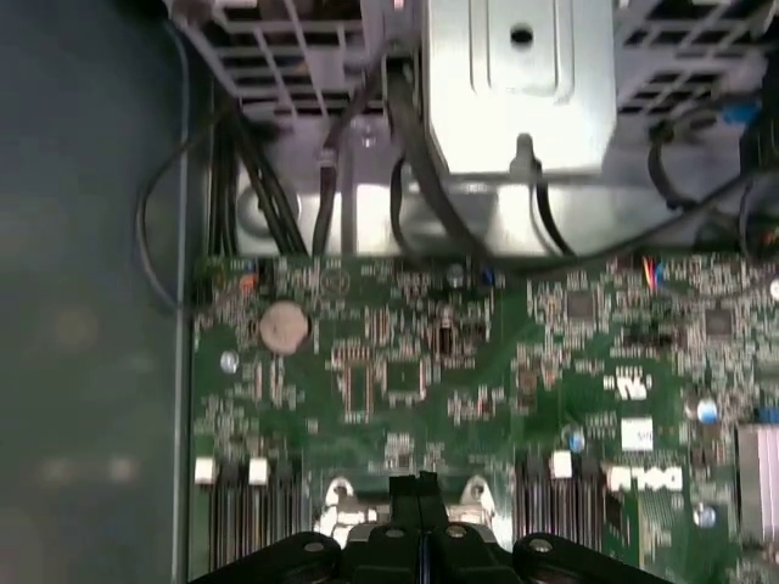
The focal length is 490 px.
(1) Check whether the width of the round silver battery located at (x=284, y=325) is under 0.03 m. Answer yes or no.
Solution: Yes.
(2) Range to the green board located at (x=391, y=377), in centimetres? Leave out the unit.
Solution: 20
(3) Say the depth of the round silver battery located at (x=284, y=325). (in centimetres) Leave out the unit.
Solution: 20
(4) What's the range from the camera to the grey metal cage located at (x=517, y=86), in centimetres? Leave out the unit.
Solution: 12
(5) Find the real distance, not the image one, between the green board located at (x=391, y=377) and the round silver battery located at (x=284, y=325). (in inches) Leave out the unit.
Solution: 2
